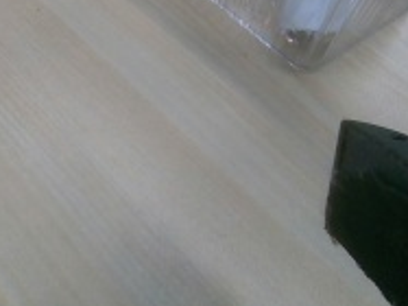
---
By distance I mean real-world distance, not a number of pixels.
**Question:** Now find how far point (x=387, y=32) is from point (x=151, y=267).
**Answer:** about 14.2 centimetres

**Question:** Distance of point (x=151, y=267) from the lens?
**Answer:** about 14.8 centimetres

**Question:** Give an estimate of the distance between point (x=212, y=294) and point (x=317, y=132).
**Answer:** about 7.1 centimetres

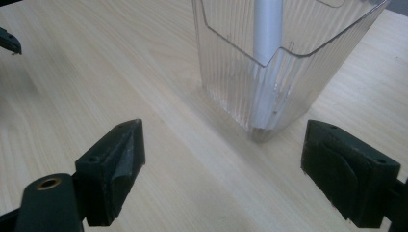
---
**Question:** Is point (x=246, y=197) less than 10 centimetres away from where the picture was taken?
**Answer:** no

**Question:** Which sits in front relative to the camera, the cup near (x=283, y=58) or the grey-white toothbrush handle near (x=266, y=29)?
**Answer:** the cup

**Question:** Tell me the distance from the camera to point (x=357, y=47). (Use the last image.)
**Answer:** about 28.6 centimetres

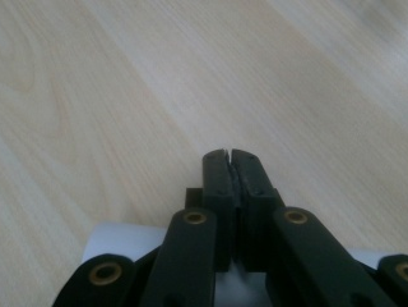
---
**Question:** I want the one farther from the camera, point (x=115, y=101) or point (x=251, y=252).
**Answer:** point (x=115, y=101)

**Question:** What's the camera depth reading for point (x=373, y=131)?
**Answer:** about 12.5 centimetres

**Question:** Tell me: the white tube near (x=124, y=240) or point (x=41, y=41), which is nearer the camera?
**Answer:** the white tube near (x=124, y=240)

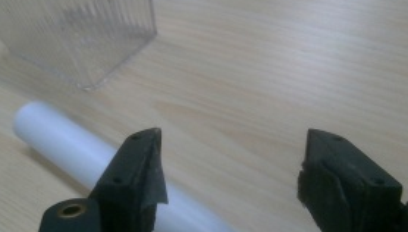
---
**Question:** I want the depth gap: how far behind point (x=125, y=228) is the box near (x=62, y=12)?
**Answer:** about 11.4 centimetres

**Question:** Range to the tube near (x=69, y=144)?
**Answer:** about 17.0 centimetres

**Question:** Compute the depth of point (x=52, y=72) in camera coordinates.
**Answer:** about 24.0 centimetres

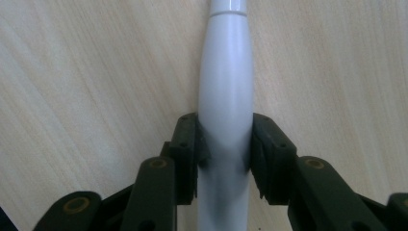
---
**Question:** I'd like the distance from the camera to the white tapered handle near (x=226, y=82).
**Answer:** about 8.0 centimetres

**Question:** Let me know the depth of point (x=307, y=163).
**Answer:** about 6.9 centimetres

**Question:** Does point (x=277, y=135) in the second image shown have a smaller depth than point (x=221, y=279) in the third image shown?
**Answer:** no

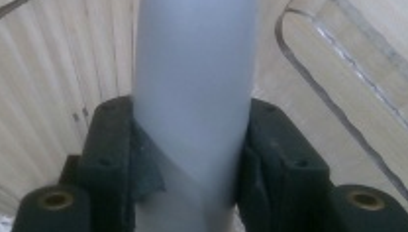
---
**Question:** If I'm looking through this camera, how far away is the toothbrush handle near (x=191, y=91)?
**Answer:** about 8.2 centimetres

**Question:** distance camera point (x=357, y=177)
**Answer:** about 20.0 centimetres

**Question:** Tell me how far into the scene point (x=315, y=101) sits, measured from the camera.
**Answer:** about 21.0 centimetres

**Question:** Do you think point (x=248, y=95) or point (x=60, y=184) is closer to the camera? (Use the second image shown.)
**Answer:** point (x=60, y=184)

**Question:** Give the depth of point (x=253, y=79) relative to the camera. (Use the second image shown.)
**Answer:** about 15.3 centimetres

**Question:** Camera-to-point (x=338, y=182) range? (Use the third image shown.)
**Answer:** about 11.7 centimetres

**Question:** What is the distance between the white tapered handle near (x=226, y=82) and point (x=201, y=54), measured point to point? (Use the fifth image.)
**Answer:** about 3.0 centimetres

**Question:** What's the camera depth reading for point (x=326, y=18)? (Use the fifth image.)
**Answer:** about 10.4 centimetres

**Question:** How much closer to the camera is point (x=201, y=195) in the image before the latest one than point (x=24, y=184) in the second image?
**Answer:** 8.8 centimetres

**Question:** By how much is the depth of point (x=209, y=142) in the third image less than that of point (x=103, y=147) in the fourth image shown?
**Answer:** 4.7 centimetres

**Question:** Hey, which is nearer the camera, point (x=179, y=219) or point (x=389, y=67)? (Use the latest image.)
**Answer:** point (x=179, y=219)

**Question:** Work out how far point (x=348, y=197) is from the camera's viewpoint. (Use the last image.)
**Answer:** about 7.4 centimetres

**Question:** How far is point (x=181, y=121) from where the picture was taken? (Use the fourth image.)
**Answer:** about 20.2 centimetres

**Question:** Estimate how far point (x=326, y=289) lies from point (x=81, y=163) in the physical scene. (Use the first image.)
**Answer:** about 8.5 centimetres

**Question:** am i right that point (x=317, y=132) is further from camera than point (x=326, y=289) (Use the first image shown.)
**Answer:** yes

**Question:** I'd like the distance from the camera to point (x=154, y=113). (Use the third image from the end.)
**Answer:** about 20.7 centimetres

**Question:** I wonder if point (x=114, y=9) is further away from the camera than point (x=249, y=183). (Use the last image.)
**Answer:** yes

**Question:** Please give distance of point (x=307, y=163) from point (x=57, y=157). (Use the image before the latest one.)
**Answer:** about 11.9 centimetres

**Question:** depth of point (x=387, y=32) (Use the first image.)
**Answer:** about 21.4 centimetres

